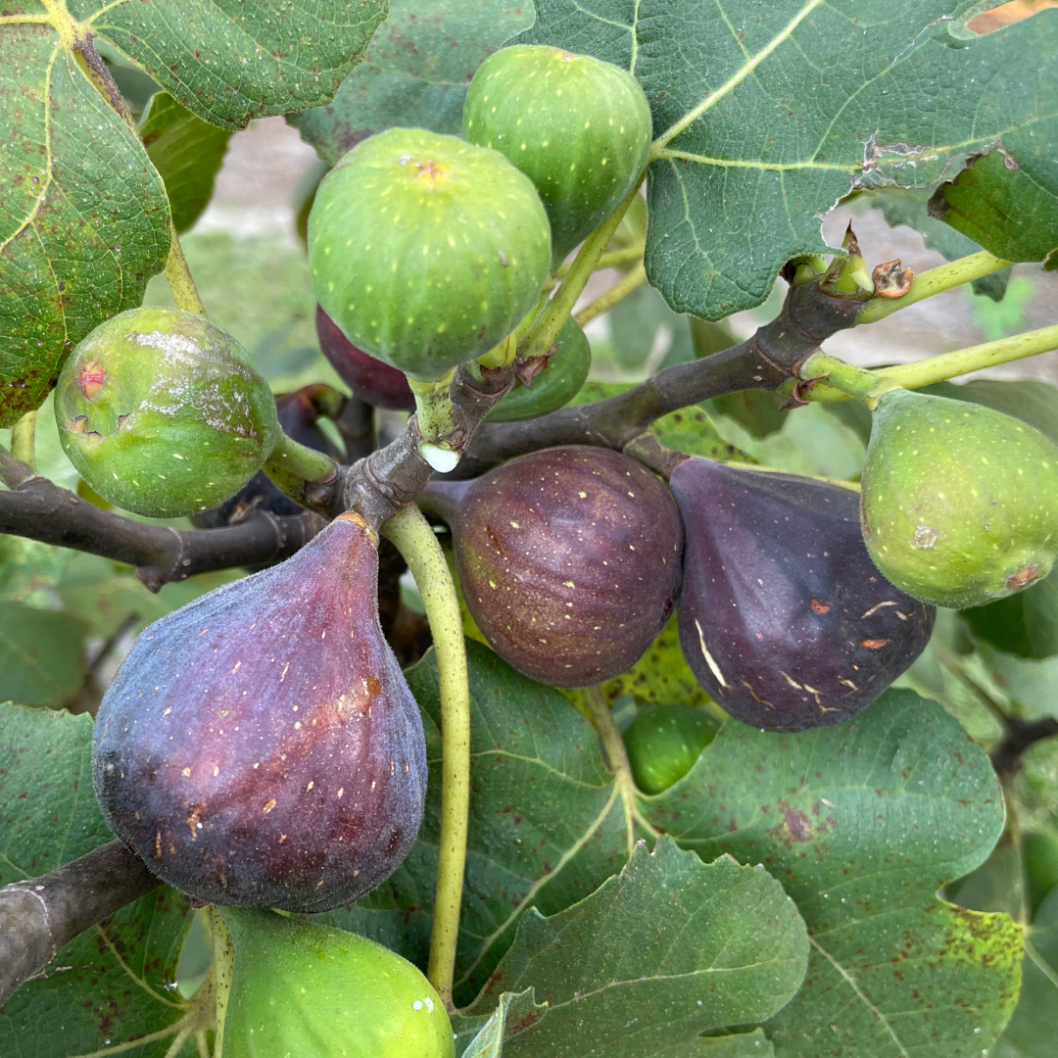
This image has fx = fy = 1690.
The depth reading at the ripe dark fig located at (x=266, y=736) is 0.258 m.
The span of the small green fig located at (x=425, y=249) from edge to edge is 0.033 m.
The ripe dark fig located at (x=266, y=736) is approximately 0.051 m in width.
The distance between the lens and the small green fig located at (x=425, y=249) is 0.230 m.
